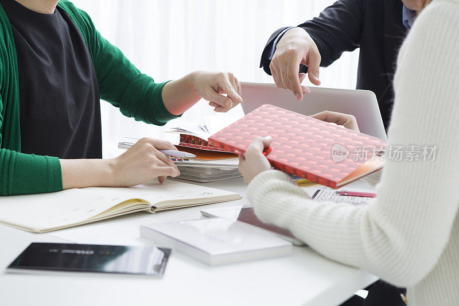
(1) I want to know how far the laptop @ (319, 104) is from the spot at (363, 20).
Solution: Approximately 473 mm
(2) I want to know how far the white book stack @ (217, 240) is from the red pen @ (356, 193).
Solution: Approximately 357 mm
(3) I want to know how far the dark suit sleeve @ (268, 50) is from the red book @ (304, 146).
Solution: Approximately 526 mm
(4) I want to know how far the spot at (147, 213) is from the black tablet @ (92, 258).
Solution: Approximately 194 mm
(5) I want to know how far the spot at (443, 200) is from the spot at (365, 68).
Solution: Approximately 947 mm
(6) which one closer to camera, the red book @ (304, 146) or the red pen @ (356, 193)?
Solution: The red book
